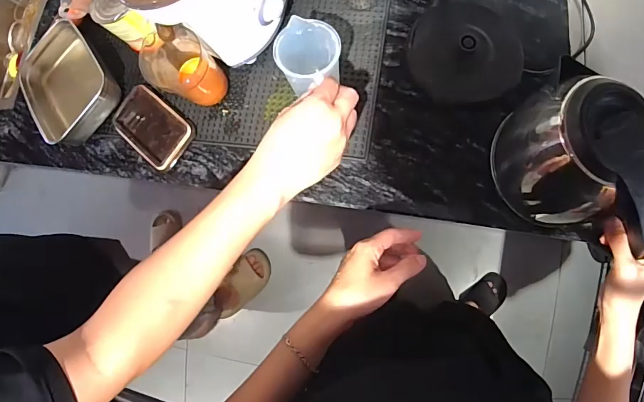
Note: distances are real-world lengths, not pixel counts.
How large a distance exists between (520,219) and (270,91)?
0.370 meters

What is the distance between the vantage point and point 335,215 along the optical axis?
1456 mm

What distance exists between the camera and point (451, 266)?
1.343 metres

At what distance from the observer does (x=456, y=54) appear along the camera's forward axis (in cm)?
53.0

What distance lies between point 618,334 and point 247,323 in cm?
125.8

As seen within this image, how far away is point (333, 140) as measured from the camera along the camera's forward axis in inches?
15.80

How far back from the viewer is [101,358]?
0.309 m

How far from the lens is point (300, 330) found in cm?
38.6

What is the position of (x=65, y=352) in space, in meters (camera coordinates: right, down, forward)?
(-0.217, 0.123, 0.305)

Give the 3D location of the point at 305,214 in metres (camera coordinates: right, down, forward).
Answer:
(-0.055, 0.045, 1.468)

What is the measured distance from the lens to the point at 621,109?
0.296 metres

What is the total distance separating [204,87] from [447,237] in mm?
983

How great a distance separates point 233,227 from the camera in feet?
1.233

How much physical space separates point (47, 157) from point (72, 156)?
0.073m

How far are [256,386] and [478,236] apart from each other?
109.5cm

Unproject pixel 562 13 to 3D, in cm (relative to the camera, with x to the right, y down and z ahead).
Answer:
(34.5, -28.1, 52.7)

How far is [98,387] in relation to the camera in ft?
1.000

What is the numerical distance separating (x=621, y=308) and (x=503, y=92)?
0.313 metres
